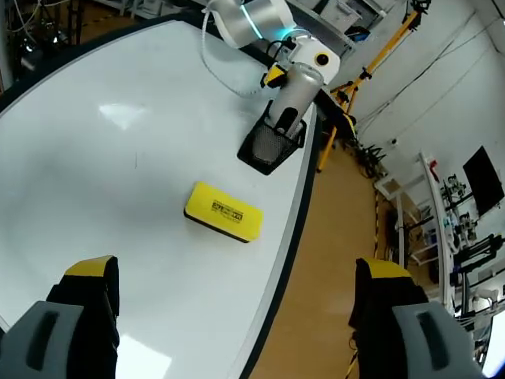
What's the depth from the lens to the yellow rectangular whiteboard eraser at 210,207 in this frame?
0.28 metres

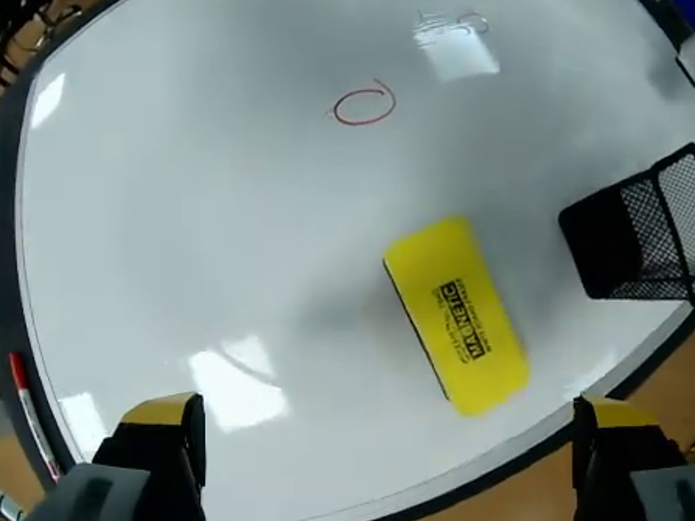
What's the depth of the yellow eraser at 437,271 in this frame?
0.18 metres

